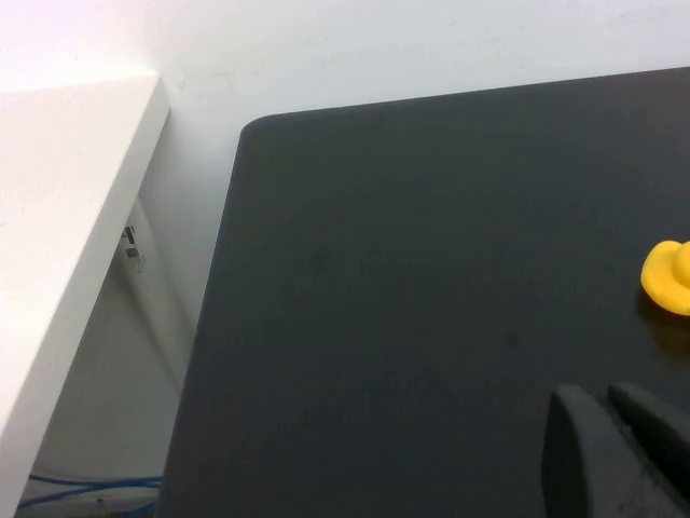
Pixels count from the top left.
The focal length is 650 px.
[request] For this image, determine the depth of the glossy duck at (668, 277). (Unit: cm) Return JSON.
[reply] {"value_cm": 44.5}
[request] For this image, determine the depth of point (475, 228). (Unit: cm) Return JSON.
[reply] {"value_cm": 53.3}
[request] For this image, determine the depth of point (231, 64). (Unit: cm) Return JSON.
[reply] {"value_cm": 70.9}
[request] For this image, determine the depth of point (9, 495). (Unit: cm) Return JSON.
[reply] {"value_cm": 35.6}
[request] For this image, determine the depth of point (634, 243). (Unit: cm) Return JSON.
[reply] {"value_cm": 49.7}
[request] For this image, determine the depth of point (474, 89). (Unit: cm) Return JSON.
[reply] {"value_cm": 71.5}
